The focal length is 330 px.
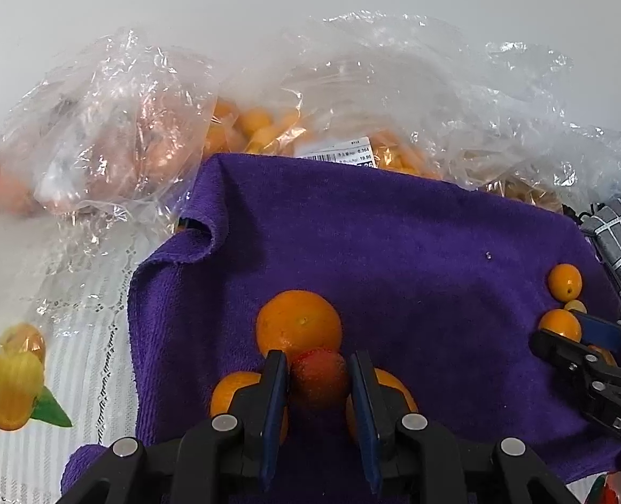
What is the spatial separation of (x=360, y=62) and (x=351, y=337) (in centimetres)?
21.0

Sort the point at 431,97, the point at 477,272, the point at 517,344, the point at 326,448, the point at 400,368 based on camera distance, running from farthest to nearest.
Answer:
the point at 431,97 → the point at 477,272 → the point at 517,344 → the point at 400,368 → the point at 326,448

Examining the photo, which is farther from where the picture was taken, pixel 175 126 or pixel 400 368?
pixel 175 126

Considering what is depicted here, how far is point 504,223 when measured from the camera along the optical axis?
9.35 inches

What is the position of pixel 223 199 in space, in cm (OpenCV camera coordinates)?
(-4.8, -3.0, 17.8)

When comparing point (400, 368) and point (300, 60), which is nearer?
point (400, 368)

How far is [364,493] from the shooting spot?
114 millimetres

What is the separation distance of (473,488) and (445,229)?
0.202 metres

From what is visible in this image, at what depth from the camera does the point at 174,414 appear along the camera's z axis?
106 millimetres

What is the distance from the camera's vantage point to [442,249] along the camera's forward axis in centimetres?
22.6

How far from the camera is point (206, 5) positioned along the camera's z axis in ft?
0.709

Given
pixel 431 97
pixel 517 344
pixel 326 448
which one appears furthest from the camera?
pixel 431 97

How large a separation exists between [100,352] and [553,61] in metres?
0.396

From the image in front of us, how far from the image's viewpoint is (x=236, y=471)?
6.3cm

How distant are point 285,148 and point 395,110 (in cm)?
9.7

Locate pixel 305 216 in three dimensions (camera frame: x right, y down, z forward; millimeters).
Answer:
(-3, -24, 217)

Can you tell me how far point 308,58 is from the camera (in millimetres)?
225

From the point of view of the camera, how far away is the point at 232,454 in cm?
6.8

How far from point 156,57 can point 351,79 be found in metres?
0.147

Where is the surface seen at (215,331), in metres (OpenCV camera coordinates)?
(-0.047, 0.039, 0.154)

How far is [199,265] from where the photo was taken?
15.1 cm

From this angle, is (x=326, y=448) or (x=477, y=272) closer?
(x=326, y=448)

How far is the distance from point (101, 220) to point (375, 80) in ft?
0.754
